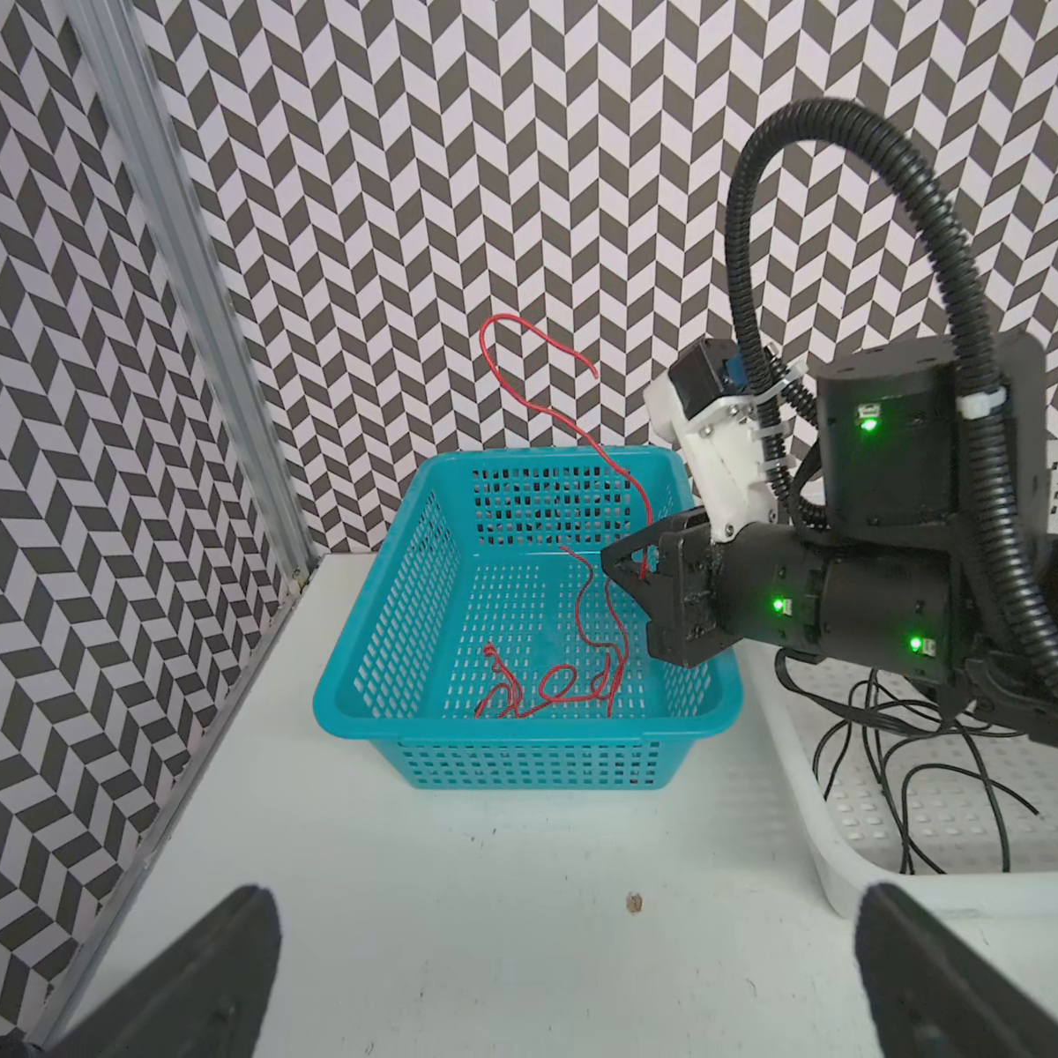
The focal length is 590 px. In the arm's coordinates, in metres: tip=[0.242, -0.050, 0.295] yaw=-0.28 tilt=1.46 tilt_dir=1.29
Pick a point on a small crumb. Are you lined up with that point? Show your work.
Small crumb: pixel (633, 902)
Where the gripper would land, going straight down: below the image
Offset right in the image ≈ 0.045 m
Offset up in the image ≈ 0.154 m
Image right, in the arm's axes = (cos(yaw), sin(yaw)) = (cos(-0.28), sin(-0.28)) = (0.961, -0.276)
Image up, in the arm's axes = (-sin(yaw), cos(yaw)) = (0.276, 0.961)
Move = offset right * image right + offset up * image up = 0.045 * (0.961, -0.276) + 0.154 * (0.276, 0.961) = (0.086, 0.136) m
New position = tip + move = (0.242, -0.050) + (0.086, 0.136) = (0.328, 0.086) m
Length of the move = sqrt(0.086^2 + 0.136^2) = 0.161 m
Lined up (within 0.02 m)? 0.161 >= 0.02, so no
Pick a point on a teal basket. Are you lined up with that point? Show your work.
Teal basket: pixel (532, 765)
Where the gripper would land, going straight down: below the image
Offset right in the image ≈ -0.015 m
Offset up in the image ≈ 0.219 m
Image right, in the arm's axes = (cos(yaw), sin(yaw)) = (cos(-0.28), sin(-0.28)) = (0.961, -0.276)
Image up, in the arm's axes = (-sin(yaw), cos(yaw)) = (0.276, 0.961)
Move = offset right * image right + offset up * image up = -0.015 * (0.961, -0.276) + 0.219 * (0.276, 0.961) = (0.046, 0.215) m
New position = tip + move = (0.242, -0.050) + (0.046, 0.215) = (0.288, 0.165) m
Length of the move = sqrt(0.046^2 + 0.215^2) = 0.220 m
Lined up (within 0.02 m)? 0.220 >= 0.02, so no
